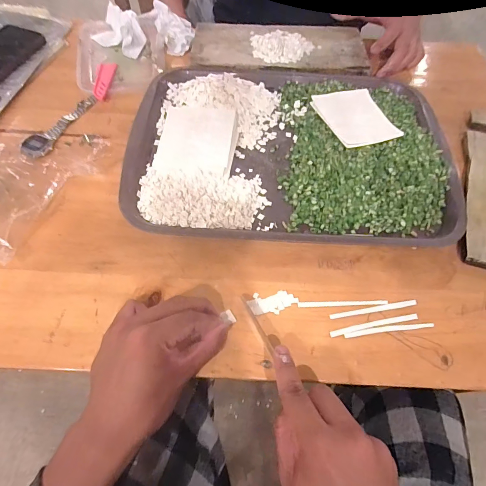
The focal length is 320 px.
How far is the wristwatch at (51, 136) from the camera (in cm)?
44.4
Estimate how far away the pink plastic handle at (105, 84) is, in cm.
49.1
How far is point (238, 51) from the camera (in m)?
0.527
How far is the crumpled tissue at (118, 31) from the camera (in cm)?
53.2
